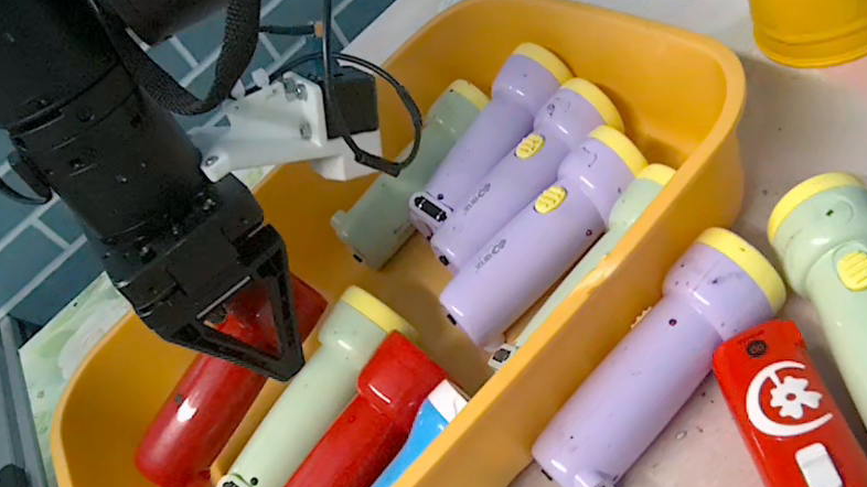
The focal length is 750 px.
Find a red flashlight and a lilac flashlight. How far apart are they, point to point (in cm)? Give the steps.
Red flashlight: pixel (396, 381), depth ≈ 34.6 cm
Lilac flashlight: pixel (720, 299), depth ≈ 30.6 cm
Gap across the image ≈ 14.4 cm
Depth gap = 34.6 - 30.6 = 4.0 cm
Straight-line distance = √(gap across the image² + depth gap²) = √(14.4² + 4.0²) = 14.9 cm
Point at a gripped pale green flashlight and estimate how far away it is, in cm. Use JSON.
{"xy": [831, 230], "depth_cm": 29.6}
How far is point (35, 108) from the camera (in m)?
0.268
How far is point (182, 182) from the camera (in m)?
0.304
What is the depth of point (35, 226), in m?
0.652
